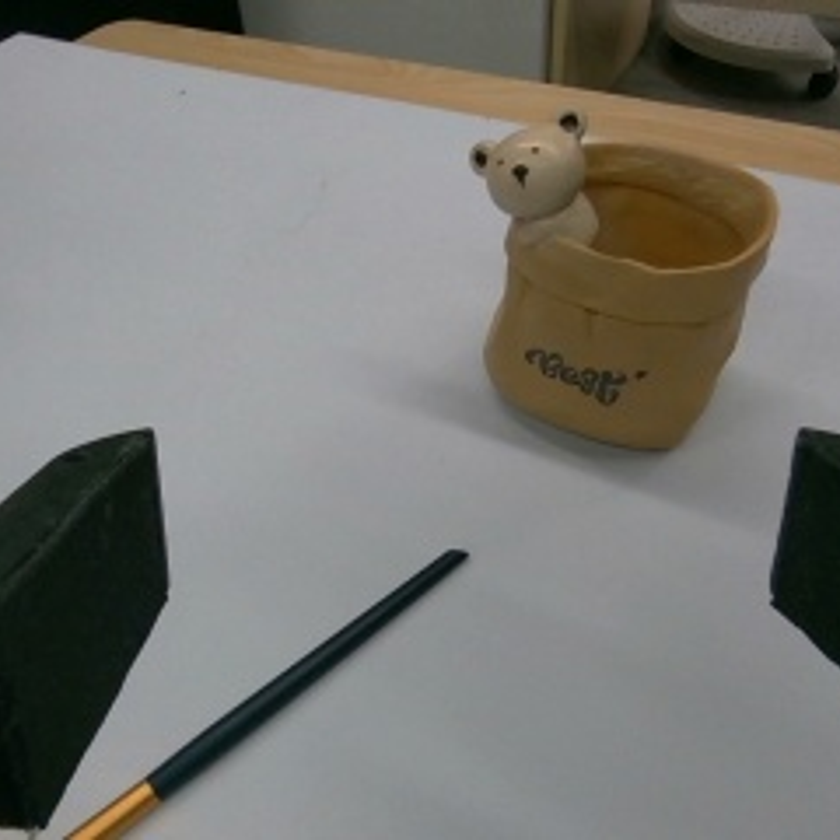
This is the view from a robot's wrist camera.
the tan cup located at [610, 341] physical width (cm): 7.0
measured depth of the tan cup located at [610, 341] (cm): 22.5
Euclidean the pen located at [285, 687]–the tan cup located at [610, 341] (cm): 13.6
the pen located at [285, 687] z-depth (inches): 8.2
